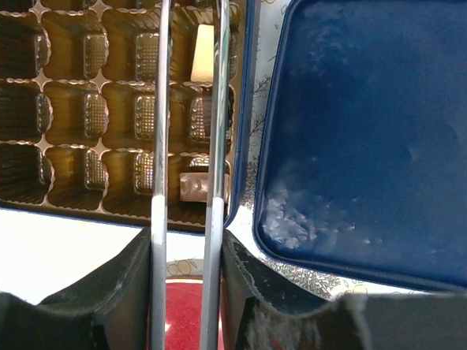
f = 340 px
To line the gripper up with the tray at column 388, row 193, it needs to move 13.5 centimetres to the right.
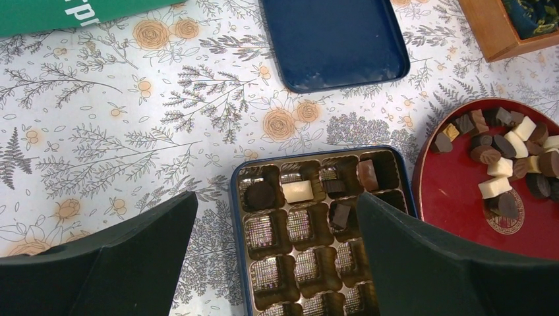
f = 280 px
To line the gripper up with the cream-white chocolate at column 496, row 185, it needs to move 28.5 centimetres to the right.
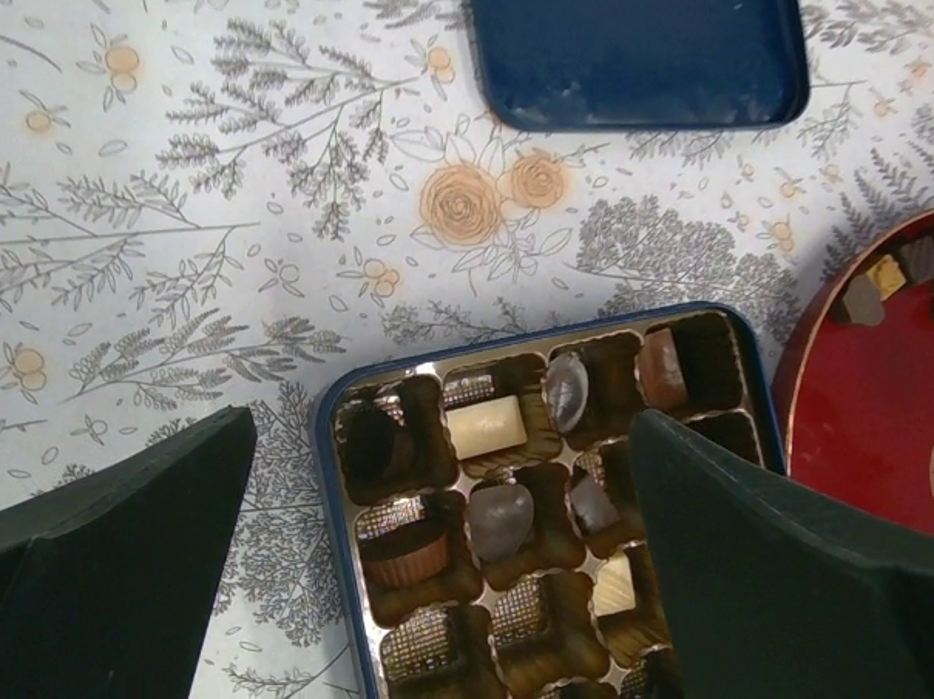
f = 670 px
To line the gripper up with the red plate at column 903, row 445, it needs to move 24.7 centimetres to the right.
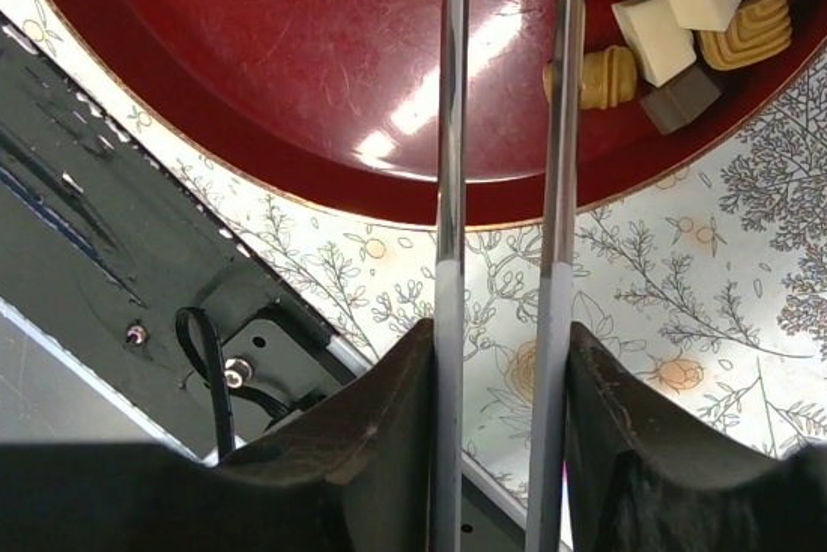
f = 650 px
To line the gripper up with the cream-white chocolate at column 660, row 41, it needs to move 4.9 centimetres to the right.
